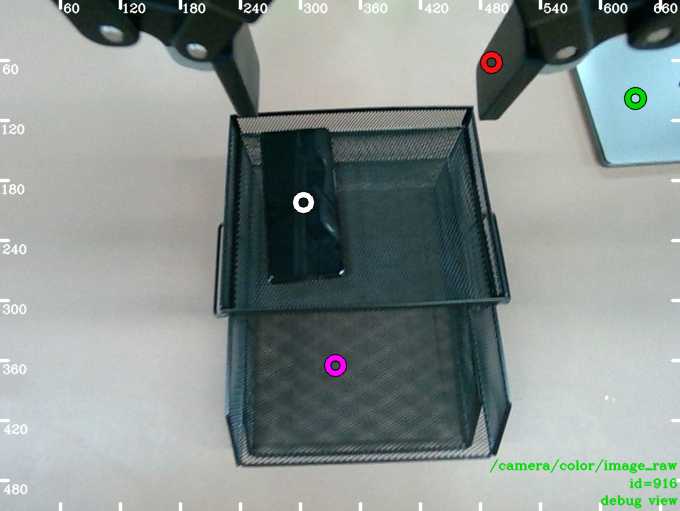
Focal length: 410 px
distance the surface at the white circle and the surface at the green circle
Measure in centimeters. Roughly 52.6 centimeters.
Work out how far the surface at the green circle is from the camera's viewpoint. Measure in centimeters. Roughly 58.4 centimeters.
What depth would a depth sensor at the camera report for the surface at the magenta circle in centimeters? Roughly 48.0 centimeters.
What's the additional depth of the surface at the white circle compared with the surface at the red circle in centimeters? Roughly 25.4 centimeters.
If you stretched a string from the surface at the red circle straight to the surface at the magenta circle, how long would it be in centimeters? Roughly 39.7 centimeters.
